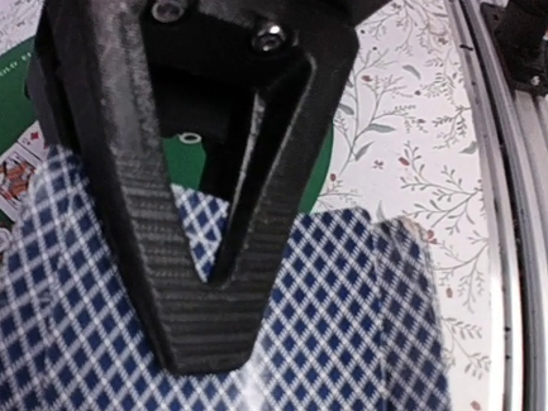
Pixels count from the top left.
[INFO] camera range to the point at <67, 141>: 8.3 cm
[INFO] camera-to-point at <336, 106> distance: 9.5 cm
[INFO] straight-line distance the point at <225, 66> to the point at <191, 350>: 5.9 cm
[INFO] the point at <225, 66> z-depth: 9.1 cm
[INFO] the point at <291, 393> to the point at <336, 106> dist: 6.2 cm
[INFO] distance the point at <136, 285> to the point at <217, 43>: 5.1 cm
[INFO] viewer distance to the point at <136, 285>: 6.8 cm
